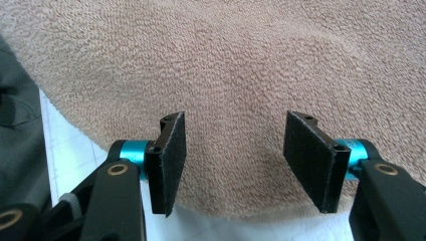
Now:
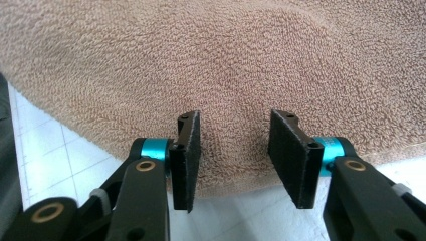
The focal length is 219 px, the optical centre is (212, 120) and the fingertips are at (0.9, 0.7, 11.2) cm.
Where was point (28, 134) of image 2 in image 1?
[60, 147]
